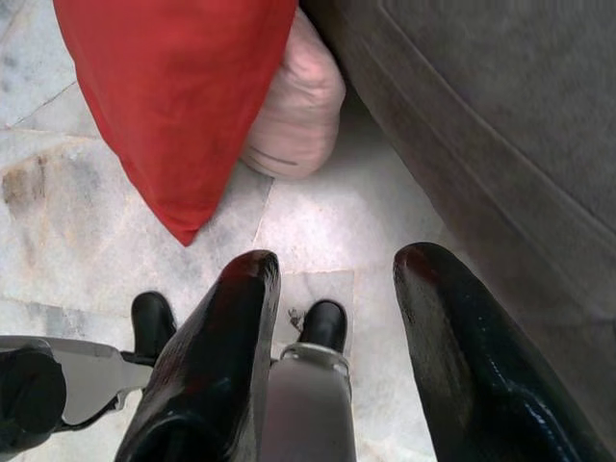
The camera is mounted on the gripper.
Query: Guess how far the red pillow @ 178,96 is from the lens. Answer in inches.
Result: The camera sees the red pillow @ 178,96 at a depth of 14.3 inches.
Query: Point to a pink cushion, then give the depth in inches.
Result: 294,116, 16.7 inches
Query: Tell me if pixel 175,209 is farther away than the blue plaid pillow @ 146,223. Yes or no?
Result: No blue plaid pillow in view, so I can't say.
